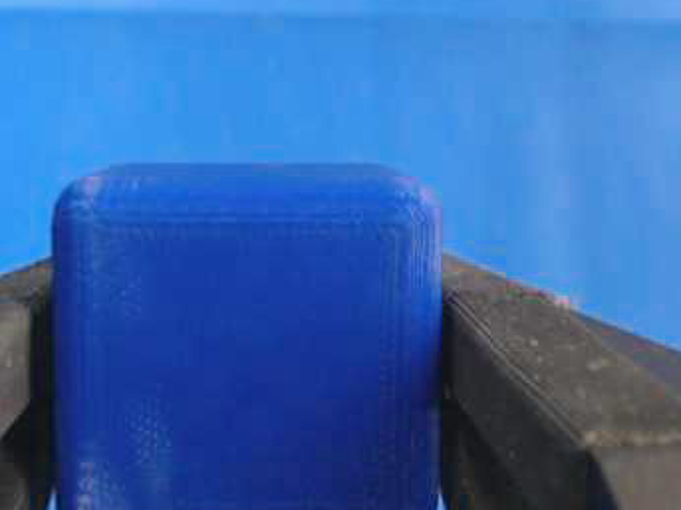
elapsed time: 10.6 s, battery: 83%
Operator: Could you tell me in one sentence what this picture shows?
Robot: A dark blue block with rounded edges sits between two dark gripper fingers against a bright blue background.
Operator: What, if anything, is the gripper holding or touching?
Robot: A blue block
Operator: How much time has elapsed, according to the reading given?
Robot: 10.6 s
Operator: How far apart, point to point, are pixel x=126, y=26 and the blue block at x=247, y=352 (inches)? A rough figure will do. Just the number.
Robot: 10
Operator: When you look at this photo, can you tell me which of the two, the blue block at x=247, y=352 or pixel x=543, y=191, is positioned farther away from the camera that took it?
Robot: pixel x=543, y=191
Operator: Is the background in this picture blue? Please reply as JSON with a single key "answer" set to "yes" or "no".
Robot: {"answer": "yes"}
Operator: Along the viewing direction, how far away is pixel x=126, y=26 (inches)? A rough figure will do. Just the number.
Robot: 15
